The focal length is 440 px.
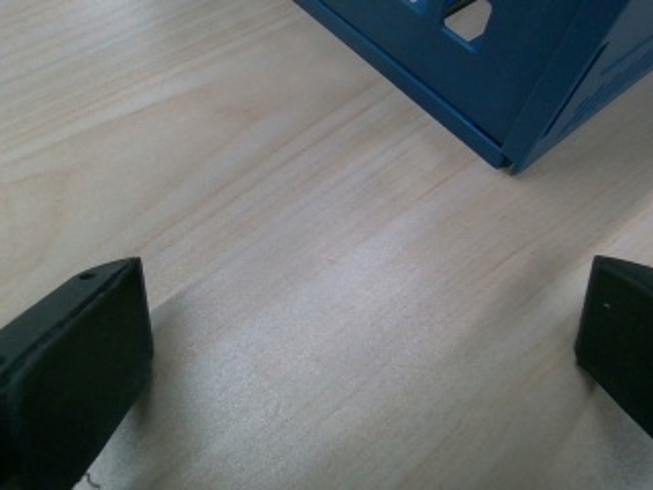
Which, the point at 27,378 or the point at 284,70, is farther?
the point at 284,70

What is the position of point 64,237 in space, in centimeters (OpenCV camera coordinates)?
(-6.6, -0.2, 11.0)

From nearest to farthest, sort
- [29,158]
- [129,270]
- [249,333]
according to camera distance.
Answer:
[129,270]
[249,333]
[29,158]

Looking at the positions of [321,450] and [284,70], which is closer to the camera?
[321,450]

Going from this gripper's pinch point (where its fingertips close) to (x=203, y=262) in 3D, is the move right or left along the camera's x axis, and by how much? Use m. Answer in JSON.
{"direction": "left", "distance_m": 0.038}

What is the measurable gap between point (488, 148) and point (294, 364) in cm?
7.5

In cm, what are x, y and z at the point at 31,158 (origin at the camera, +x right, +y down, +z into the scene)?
(-8.2, -2.4, 12.0)

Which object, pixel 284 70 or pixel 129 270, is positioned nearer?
pixel 129 270

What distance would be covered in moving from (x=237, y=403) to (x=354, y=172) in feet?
0.212

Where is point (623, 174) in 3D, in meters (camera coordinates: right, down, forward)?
(0.080, -0.019, 0.120)

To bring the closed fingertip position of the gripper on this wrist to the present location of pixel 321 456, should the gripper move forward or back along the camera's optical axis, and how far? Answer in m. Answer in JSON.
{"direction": "back", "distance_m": 0.025}

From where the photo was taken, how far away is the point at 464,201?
0.116 m

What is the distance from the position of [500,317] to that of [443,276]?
0.051ft

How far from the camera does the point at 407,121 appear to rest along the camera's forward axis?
128mm

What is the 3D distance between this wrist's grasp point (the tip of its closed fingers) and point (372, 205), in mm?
18

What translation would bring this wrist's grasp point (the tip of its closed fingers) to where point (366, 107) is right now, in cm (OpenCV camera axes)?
(0.4, -4.8, 1.6)

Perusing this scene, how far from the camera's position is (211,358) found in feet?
0.319

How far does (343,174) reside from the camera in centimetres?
11.9

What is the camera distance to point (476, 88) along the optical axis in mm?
110

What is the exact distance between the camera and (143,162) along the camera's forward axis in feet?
0.395

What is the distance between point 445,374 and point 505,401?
13mm

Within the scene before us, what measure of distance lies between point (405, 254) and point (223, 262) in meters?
0.044

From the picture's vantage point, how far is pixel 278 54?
5.49 inches

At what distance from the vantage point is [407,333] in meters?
0.100

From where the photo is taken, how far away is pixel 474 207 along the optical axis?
0.378 feet

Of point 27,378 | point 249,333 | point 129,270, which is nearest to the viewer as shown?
point 27,378

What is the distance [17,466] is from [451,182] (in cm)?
10.6
